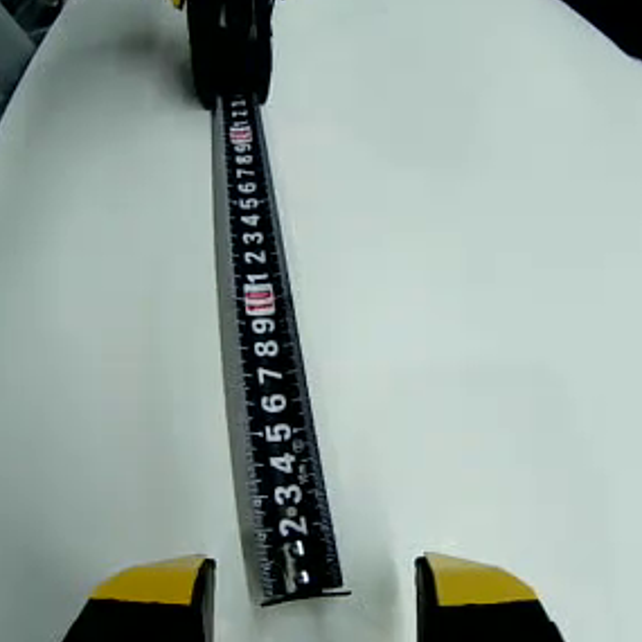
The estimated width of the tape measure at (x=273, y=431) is 24 mm.
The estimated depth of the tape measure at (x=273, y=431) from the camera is 144 mm.
